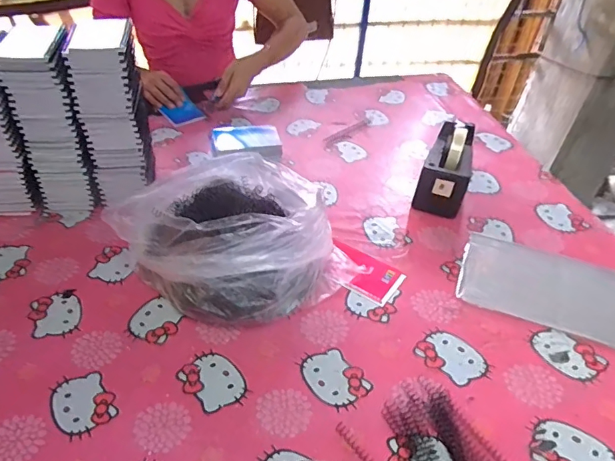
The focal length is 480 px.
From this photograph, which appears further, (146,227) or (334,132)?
(334,132)

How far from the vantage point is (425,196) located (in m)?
0.885

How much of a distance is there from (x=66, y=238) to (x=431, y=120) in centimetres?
83.3

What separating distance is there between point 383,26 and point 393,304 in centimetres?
144.3

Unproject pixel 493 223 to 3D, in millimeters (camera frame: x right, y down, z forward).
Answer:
(320, -12, 901)

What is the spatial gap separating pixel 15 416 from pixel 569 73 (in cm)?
210.3

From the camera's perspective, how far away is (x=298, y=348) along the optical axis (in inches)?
25.73

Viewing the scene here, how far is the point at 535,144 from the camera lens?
2108 mm

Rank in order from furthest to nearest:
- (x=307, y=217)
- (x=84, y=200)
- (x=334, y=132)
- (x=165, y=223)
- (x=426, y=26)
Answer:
(x=426, y=26) > (x=334, y=132) > (x=84, y=200) > (x=165, y=223) > (x=307, y=217)

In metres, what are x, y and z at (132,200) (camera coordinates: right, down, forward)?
(-0.261, -0.045, 0.688)

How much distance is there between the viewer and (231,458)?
1.742 ft

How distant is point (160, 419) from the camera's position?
0.556 m

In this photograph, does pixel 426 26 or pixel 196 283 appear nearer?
pixel 196 283

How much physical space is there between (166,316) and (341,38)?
1.426 metres

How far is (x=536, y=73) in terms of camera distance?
205.8 cm

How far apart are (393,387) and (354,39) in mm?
1493

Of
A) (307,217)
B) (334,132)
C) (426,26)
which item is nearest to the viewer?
(307,217)

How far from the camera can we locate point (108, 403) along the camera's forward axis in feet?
1.855

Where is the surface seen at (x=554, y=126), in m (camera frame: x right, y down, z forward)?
(0.943, -0.401, 2.038)

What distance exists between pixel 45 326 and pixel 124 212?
0.650ft

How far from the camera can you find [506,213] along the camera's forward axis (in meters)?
0.927

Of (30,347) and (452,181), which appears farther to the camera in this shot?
(452,181)

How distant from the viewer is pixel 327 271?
75.8 cm
